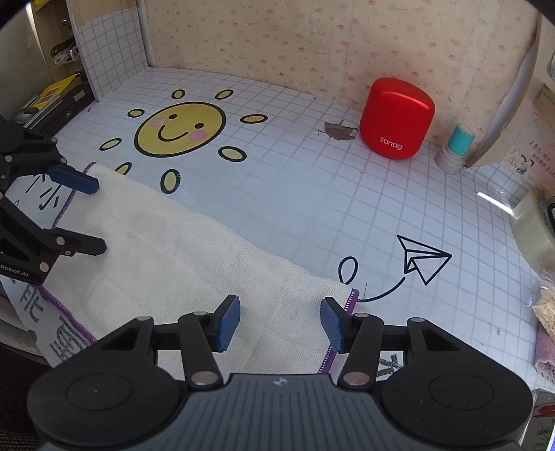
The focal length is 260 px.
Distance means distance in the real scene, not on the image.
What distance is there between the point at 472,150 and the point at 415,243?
189 millimetres

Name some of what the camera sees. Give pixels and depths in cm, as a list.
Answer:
- red speaker (396, 117): 21.9 cm
- small teal-capped bottle (456, 148): 23.6 cm

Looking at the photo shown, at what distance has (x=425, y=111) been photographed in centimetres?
20.4

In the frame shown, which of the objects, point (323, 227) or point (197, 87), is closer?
point (323, 227)

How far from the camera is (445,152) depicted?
251mm

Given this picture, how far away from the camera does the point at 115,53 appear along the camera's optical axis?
29.2 cm

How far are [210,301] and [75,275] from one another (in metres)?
0.130

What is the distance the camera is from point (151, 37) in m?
0.323

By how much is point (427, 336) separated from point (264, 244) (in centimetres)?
14.5

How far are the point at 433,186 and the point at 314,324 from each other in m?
0.209

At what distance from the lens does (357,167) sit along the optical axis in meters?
0.254

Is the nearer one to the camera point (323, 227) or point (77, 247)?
point (77, 247)

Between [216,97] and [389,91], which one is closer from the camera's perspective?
[389,91]

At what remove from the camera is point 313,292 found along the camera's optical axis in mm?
168

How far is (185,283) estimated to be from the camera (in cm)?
17.4

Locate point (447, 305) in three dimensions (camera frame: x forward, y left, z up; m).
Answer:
(0.181, -0.142, -0.054)

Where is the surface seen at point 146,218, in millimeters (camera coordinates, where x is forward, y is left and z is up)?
(197, 113, 20)

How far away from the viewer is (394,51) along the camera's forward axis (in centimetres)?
21.7
